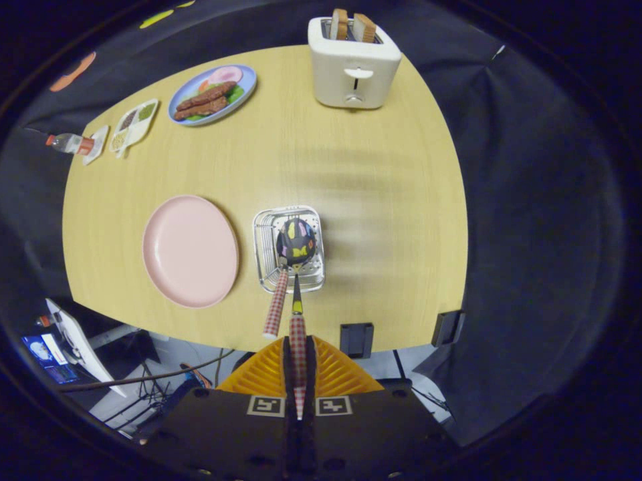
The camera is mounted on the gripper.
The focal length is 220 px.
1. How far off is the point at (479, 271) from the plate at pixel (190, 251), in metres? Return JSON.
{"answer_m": 0.621}
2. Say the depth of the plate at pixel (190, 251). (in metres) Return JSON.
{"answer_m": 0.320}
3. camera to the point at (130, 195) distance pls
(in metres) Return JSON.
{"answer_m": 0.317}
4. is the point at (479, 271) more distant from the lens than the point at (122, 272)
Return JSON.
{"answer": true}
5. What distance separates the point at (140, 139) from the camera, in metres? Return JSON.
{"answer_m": 0.309}
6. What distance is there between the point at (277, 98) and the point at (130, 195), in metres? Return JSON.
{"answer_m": 0.387}
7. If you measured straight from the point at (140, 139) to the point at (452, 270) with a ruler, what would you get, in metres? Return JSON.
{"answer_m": 0.729}
